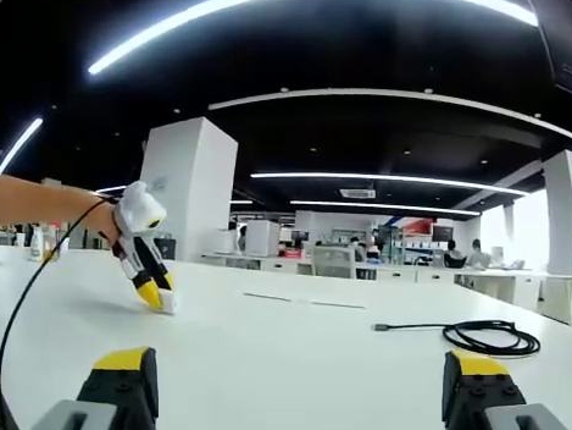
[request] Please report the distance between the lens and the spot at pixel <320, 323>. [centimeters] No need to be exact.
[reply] 40 centimeters
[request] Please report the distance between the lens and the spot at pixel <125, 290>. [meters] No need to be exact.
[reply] 0.50 meters
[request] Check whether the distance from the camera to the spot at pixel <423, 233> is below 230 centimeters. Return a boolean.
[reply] False
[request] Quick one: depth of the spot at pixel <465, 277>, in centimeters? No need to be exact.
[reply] 242 centimeters
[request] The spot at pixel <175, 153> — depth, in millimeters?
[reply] 3199 millimeters
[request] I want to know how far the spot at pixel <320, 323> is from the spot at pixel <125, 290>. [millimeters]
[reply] 450 millimeters
